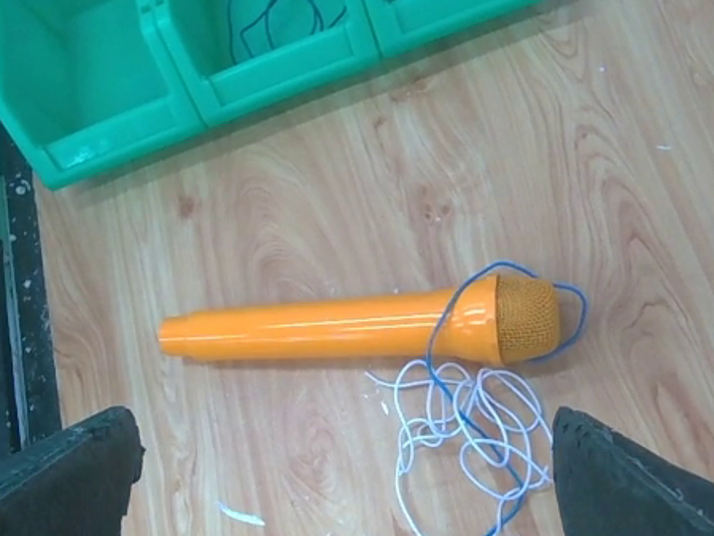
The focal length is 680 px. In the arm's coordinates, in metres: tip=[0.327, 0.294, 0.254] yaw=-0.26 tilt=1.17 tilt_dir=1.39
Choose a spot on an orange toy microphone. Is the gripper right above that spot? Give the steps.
Orange toy microphone: pixel (500, 330)
Where the gripper would land: (447, 498)
Error right in the image ~ 0.034 m
Error up in the image ~ 0.079 m
Image right, in the arm's axes = (cos(yaw), sin(yaw)) = (cos(-0.26), sin(-0.26)) = (0.966, -0.257)
Image up, in the arm's axes = (-sin(yaw), cos(yaw)) = (0.257, 0.966)
Move = error right * image right + error up * image up = 0.034 * (0.966, -0.257) + 0.079 * (0.257, 0.966) = (0.053, 0.068) m
New position = tip + move = (0.327, 0.294) + (0.053, 0.068) = (0.380, 0.362) m
Length of the move = sqrt(0.053**2 + 0.068**2) = 0.086 m
Lined up (within 0.02 m)? 0.086 >= 0.02, so no
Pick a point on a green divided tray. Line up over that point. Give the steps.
Green divided tray: pixel (177, 38)
Where the gripper would land: (447, 498)
Error right in the image ~ -0.145 m
Error up in the image ~ 0.269 m
Image right, in the arm's axes = (cos(yaw), sin(yaw)) = (cos(-0.26), sin(-0.26)) = (0.966, -0.257)
Image up, in the arm's axes = (-sin(yaw), cos(yaw)) = (0.257, 0.966)
Move = error right * image right + error up * image up = -0.145 * (0.966, -0.257) + 0.269 * (0.257, 0.966) = (-0.071, 0.297) m
New position = tip + move = (0.327, 0.294) + (-0.071, 0.297) = (0.256, 0.591) m
Length of the move = sqrt((-0.071)**2 + 0.297**2) = 0.305 m
Lined up already (within 0.02 m)? 0.305 >= 0.02, so no
